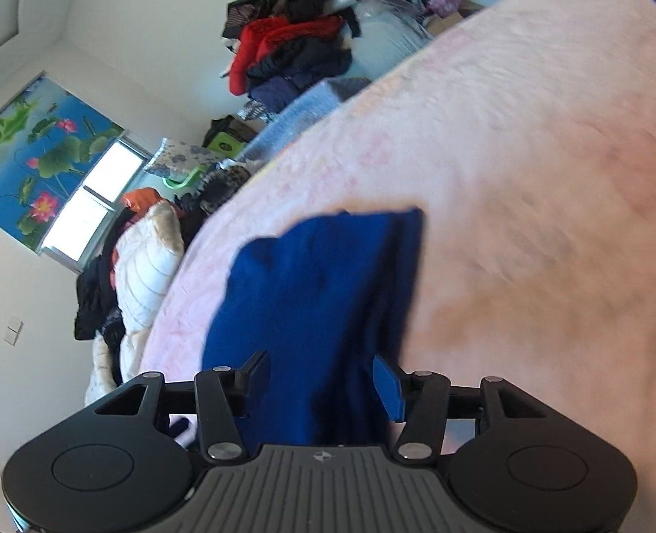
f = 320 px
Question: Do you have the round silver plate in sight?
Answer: no

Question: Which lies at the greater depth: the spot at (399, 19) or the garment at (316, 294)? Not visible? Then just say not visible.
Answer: spot at (399, 19)

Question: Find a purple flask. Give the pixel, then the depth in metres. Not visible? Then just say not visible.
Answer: not visible

